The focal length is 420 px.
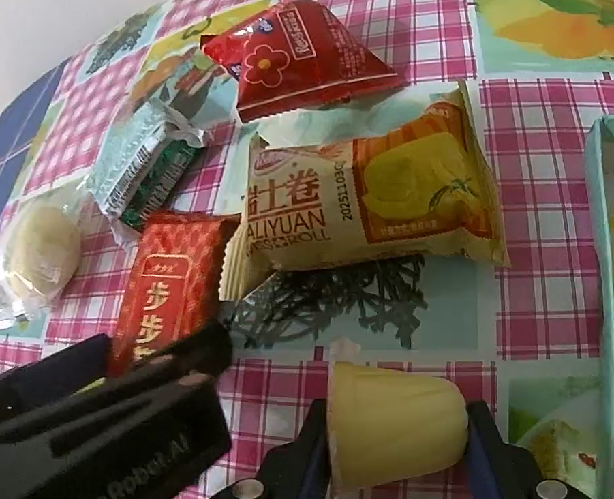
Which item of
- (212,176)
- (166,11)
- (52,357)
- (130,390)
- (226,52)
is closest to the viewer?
(130,390)

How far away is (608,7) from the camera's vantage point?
0.515 feet

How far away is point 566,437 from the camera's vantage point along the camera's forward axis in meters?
0.100

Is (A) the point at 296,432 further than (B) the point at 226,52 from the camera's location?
No

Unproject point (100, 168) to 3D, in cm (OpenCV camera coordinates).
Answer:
(-11.9, -4.8, 21.6)

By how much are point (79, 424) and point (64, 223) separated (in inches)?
7.10

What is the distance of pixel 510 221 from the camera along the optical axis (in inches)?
5.40

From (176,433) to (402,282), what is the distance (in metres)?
0.093

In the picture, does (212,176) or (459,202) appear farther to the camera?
(212,176)

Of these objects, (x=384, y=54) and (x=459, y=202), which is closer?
(x=459, y=202)

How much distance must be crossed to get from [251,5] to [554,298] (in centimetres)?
27.6

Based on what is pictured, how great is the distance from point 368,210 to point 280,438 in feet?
0.276

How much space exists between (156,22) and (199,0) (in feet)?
0.158

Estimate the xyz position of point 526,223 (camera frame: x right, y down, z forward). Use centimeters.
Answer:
(7.7, -1.1, 13.4)

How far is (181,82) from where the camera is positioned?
0.258m

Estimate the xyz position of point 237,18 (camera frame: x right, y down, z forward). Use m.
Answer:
(-0.057, -0.165, 0.267)

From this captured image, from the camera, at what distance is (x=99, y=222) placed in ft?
0.782

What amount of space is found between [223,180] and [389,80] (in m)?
0.092

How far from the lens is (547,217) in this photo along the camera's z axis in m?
0.132

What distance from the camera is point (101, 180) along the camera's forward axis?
21.1 cm

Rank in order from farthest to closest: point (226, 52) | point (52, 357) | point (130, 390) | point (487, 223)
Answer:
point (226, 52) → point (52, 357) → point (487, 223) → point (130, 390)

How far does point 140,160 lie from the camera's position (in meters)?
0.195

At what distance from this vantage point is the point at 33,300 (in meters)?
0.201
